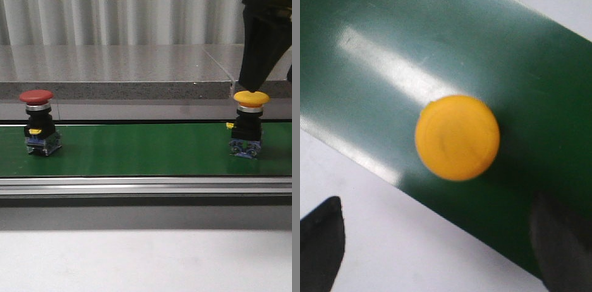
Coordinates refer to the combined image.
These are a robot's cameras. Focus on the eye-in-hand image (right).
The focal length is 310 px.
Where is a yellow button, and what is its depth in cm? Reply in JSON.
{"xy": [456, 137], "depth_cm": 15.5}
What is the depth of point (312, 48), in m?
0.219
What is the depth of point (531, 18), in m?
0.203
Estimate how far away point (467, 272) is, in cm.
28.5
